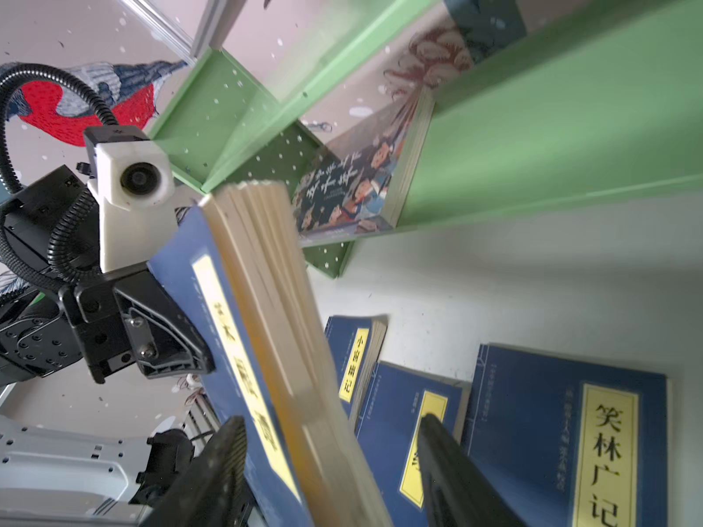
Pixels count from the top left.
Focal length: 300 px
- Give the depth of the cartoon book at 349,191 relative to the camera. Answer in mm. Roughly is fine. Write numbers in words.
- Three hundred fifty-one millimetres.
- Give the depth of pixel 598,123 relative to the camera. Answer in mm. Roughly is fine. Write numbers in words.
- Two hundred seven millimetres.
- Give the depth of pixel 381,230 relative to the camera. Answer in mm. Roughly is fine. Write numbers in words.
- Three hundred thirteen millimetres.
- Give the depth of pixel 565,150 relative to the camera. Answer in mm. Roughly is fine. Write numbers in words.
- Two hundred fourteen millimetres.
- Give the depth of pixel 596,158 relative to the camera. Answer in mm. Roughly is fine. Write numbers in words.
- One hundred ninety-seven millimetres.
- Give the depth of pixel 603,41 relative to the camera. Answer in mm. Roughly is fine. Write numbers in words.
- Two hundred thirty-four millimetres.
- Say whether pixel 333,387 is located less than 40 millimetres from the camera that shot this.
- No.
